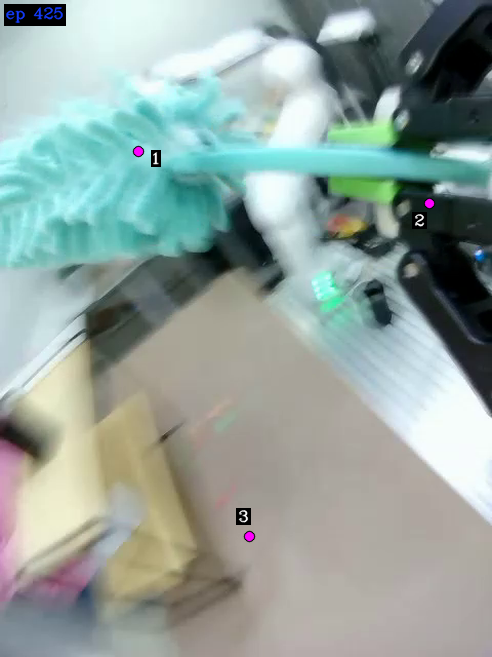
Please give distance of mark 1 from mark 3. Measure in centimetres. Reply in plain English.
As the crow flies, mark 1 to mark 3 is 71.8 centimeters.

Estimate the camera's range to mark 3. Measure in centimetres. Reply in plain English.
Mark 3 is at a depth of 65.4 centimeters.

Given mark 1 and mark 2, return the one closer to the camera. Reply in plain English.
Of mark 1 and mark 2, the shallower in depth is mark 2.

